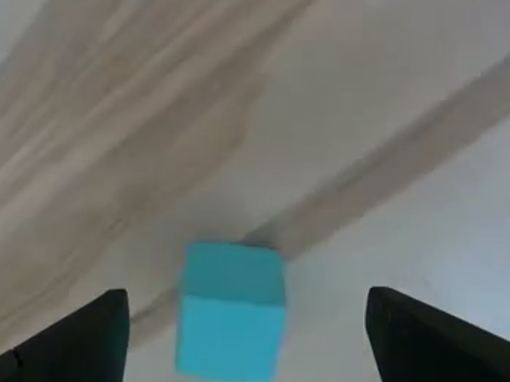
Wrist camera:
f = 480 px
[request] The blue block: how wide, in centimeters? Format: JSON
[reply] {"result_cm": 3.0}
